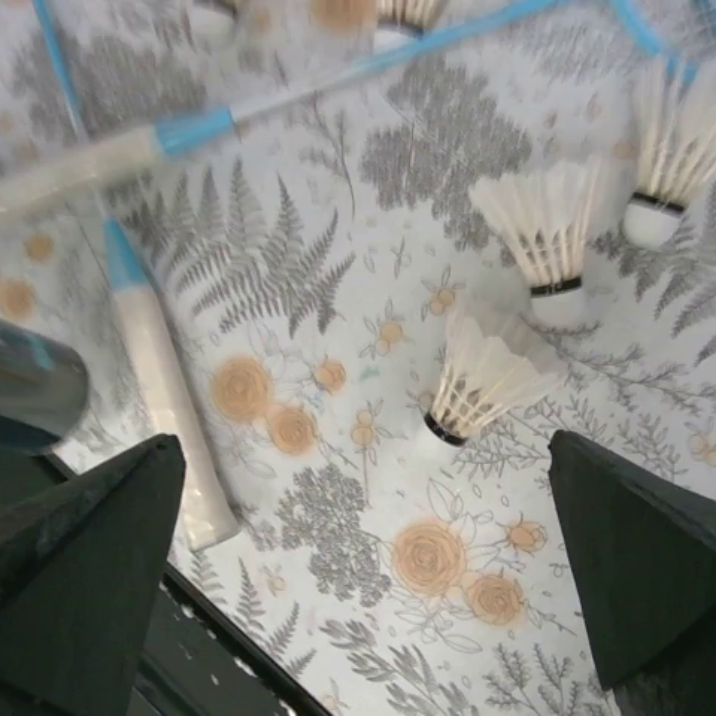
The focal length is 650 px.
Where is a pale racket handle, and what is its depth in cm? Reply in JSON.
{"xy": [206, 518], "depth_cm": 36.5}
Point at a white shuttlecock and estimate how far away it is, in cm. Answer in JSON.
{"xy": [707, 120], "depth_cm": 28.6}
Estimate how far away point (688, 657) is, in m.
0.085
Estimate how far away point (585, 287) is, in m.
0.341
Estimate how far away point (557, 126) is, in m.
0.347
